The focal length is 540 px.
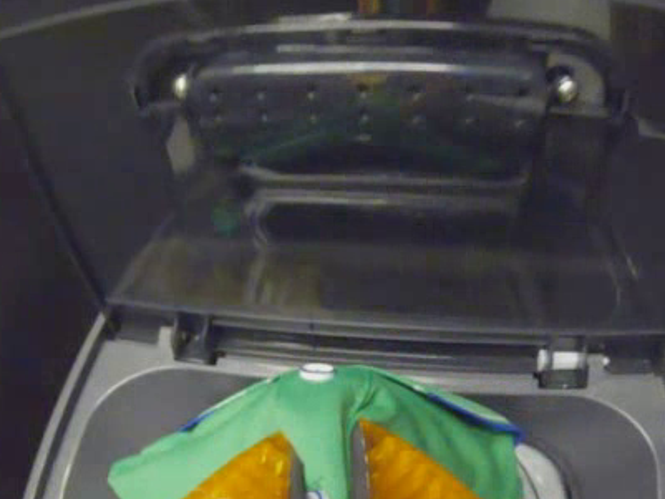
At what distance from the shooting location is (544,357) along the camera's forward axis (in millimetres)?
287

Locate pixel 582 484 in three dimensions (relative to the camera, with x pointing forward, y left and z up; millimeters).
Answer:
(280, -157, -174)

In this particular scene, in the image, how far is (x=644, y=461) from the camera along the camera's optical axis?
23.9cm

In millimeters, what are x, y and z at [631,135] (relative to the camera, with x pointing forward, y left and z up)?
(196, -126, 54)

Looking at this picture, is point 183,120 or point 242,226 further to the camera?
point 242,226

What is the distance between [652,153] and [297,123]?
6.11 inches

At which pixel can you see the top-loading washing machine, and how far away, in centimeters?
(87, 445), 28.3 centimeters

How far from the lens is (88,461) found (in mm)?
282

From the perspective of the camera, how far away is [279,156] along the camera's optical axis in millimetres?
232

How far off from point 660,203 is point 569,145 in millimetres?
61

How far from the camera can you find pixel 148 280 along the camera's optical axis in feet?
1.007

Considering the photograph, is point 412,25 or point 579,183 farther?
point 579,183

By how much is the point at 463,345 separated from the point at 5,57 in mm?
303

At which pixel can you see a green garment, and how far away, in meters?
[320,426], 0.138 meters

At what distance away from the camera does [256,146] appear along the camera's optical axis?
0.751ft

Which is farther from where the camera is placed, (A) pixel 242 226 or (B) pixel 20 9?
(B) pixel 20 9

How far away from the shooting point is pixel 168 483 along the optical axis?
0.134 metres

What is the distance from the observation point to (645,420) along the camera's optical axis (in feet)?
0.827

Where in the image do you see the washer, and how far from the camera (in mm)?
(637,478), 240 mm

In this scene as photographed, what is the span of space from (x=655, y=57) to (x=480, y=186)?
102 mm
